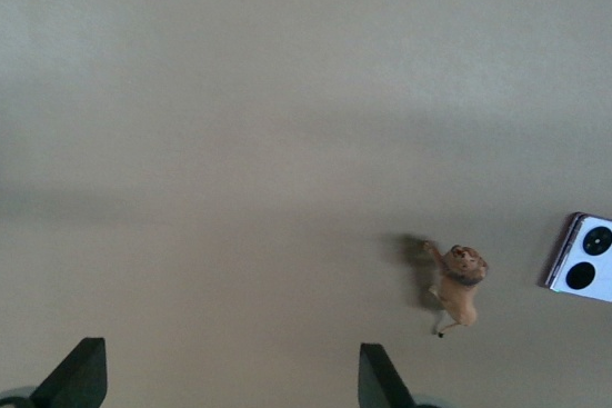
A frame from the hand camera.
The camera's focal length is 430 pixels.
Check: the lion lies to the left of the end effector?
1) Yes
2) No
2
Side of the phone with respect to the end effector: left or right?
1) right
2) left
1
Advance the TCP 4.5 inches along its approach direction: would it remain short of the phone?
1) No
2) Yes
2
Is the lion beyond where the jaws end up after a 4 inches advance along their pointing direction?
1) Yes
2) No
1
